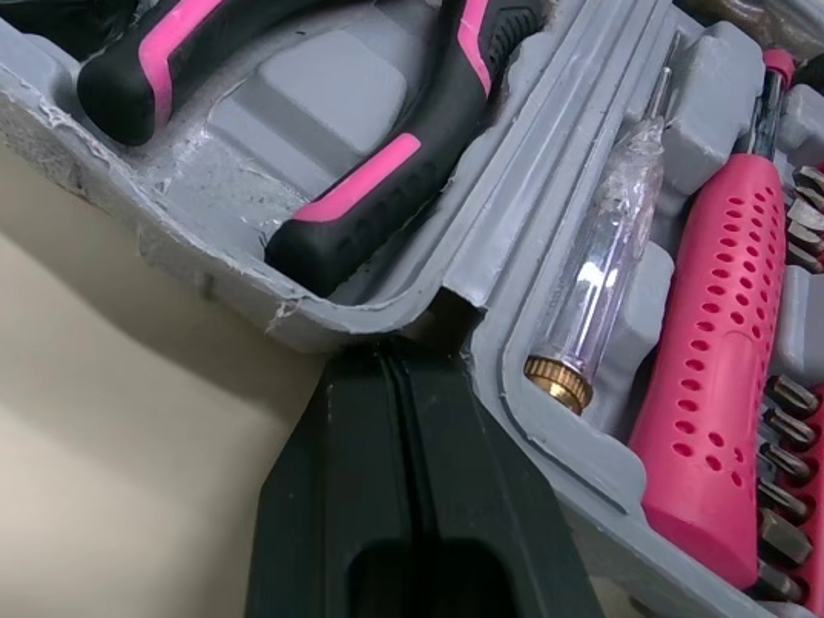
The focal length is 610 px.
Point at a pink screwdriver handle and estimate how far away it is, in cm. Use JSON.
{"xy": [694, 436], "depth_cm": 9.0}
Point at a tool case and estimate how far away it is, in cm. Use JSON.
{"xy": [301, 105], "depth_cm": 10.4}
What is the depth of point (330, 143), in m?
0.104
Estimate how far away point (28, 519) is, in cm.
7.8
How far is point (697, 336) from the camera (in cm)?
10.2
